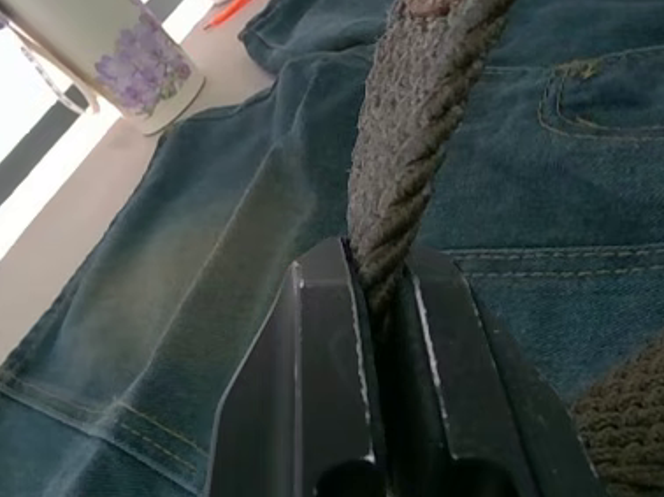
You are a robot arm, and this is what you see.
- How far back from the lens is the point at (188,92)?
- 48.7 centimeters
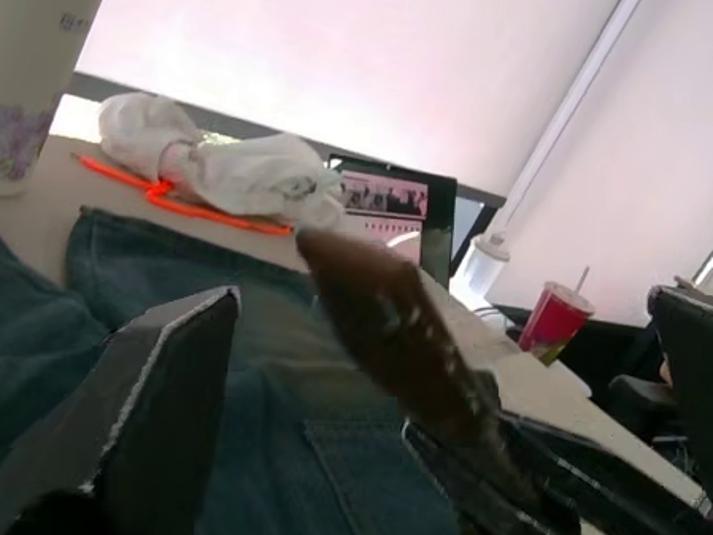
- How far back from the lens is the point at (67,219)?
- 46.1 centimeters
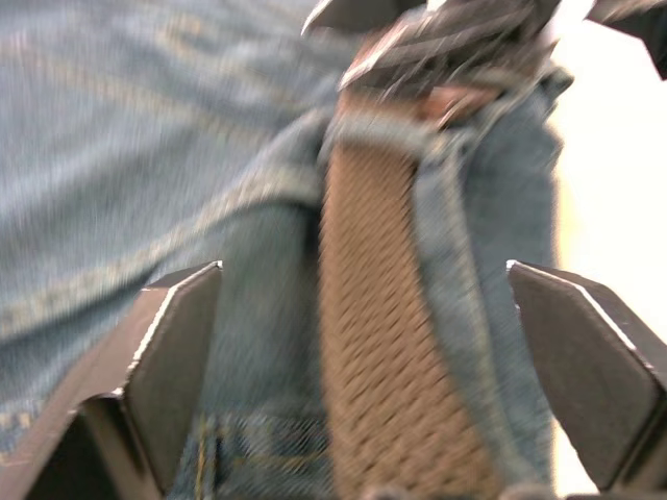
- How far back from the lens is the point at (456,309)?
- 12.6 centimeters
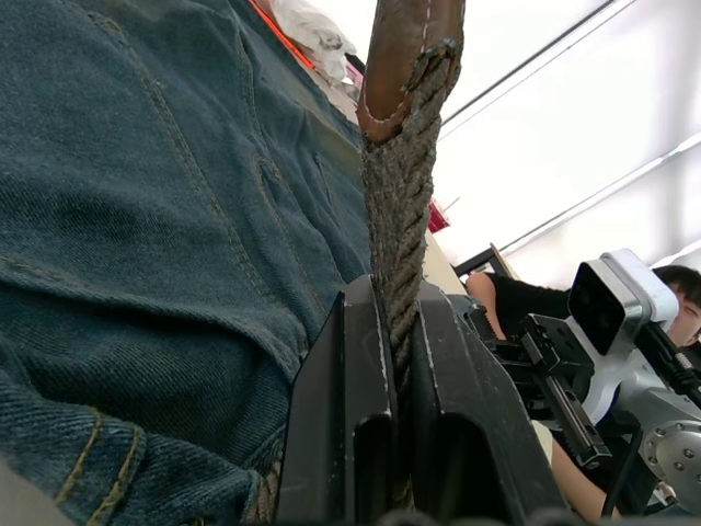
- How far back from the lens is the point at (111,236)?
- 14.6 centimeters
